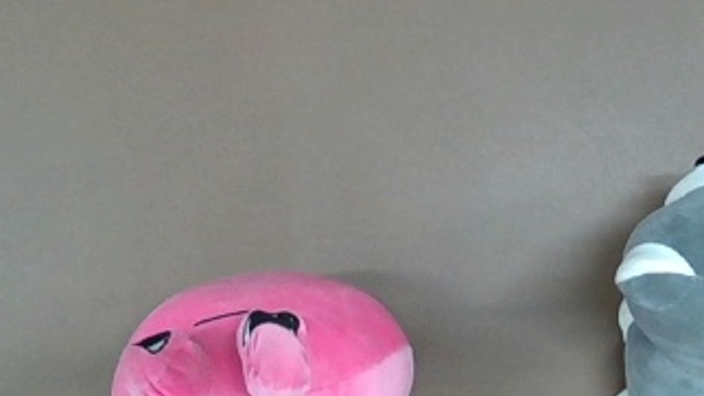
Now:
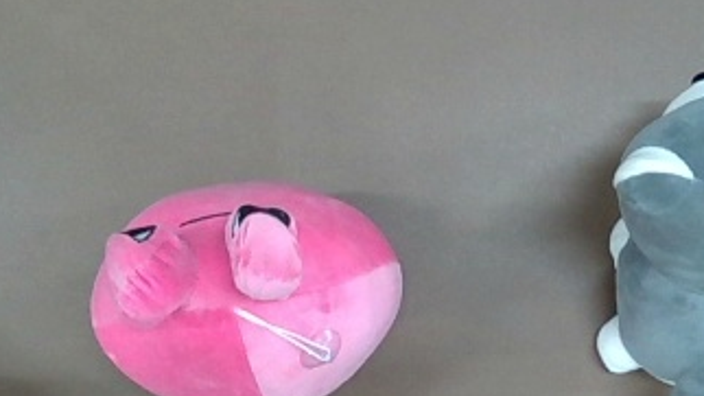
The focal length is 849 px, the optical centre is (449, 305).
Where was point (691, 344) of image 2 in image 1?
out of view
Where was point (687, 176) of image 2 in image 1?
[688, 273]
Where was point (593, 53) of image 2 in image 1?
[598, 129]
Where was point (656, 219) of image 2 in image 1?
[659, 314]
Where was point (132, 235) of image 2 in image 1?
[146, 345]
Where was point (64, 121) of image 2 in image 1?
[84, 207]
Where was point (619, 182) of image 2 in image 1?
[621, 281]
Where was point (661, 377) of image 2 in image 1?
out of view
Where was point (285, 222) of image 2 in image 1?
[294, 328]
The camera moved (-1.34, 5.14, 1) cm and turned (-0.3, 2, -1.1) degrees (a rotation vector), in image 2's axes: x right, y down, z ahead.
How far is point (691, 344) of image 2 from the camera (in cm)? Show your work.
Same point in image 1: out of view, so can't triangulate
Depth by eye ≈ 52.4 cm
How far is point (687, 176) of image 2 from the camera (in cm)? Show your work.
Same point in image 1: (688, 273)
Lens distortion: small
Corrected for the turn = (688, 273) rotated by (0.3, -2, 1.1) degrees = (657, 273)
Disparity in y = 273 − 176 = 97 px
Pixels from centre = 273 − 305 = -32 px
Depth = (focal length × move down − pixels from centre × move ahead) ÷ disparity = (849 × 5.14 − (-32) × 1) ÷ 97 = (4363.86 − (-32)) ÷ 97 = 4395.86 ÷ 97 = 45.3 cm
